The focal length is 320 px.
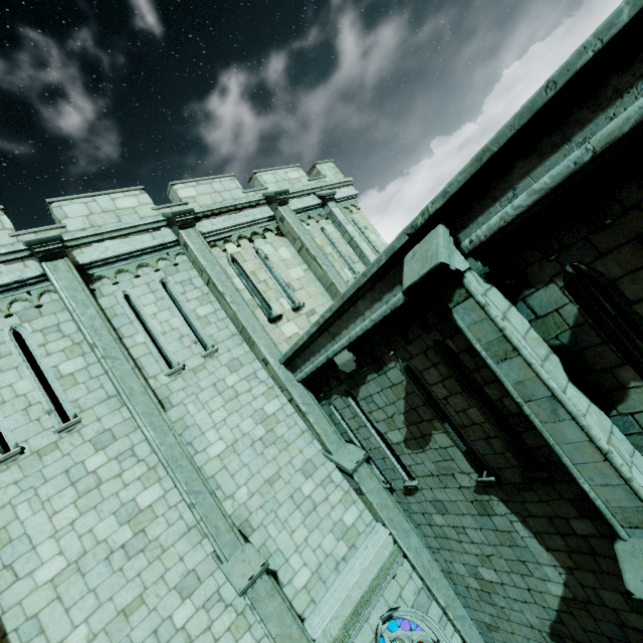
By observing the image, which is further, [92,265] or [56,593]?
[92,265]

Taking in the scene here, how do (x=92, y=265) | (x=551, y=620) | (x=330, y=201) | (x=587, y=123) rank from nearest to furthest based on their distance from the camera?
(x=587, y=123), (x=551, y=620), (x=92, y=265), (x=330, y=201)

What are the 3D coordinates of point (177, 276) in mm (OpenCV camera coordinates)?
(-4057, -1258, 9047)

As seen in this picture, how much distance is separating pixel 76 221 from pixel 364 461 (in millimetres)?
9568

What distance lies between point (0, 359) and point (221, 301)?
15.3 feet

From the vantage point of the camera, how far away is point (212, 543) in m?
6.25

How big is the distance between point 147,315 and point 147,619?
6095mm

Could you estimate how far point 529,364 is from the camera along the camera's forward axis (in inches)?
155

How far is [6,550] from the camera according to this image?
5.38 meters

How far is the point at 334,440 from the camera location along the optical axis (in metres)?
8.35

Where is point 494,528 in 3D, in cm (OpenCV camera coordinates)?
(329, 393, 610)

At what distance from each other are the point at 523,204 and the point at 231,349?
24.1 feet

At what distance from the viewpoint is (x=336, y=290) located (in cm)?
1099

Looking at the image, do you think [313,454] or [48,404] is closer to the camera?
[48,404]

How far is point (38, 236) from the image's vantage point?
23.1 feet

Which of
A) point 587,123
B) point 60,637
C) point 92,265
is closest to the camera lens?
point 587,123

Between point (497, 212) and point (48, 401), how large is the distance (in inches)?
341

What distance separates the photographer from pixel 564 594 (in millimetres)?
5477

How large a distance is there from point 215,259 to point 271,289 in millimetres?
1978

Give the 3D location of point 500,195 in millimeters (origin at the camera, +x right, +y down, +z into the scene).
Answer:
(2055, -1445, 3684)

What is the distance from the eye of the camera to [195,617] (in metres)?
5.88

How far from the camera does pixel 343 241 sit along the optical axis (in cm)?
1297

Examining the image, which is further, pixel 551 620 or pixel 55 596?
pixel 551 620
